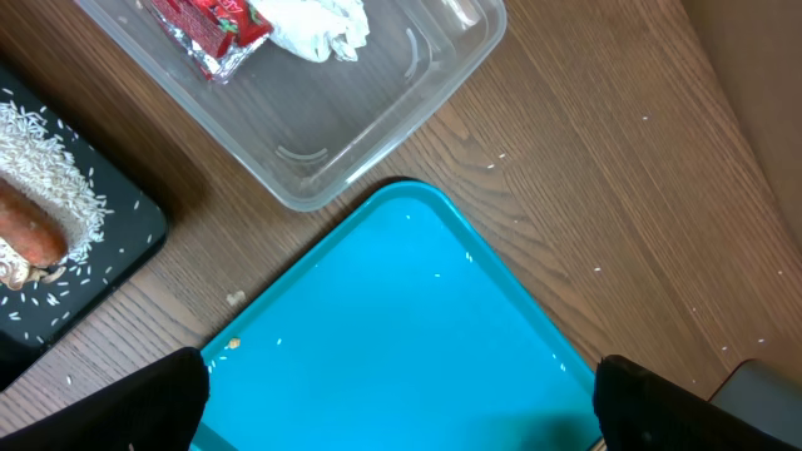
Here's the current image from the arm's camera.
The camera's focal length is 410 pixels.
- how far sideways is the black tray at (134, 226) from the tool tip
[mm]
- 198 mm left
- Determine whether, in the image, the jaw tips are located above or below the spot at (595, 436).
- above
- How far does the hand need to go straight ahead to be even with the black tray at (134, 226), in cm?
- 19.7 cm
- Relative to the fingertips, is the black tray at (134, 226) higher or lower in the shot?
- higher
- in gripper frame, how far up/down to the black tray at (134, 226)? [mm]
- 58 mm down
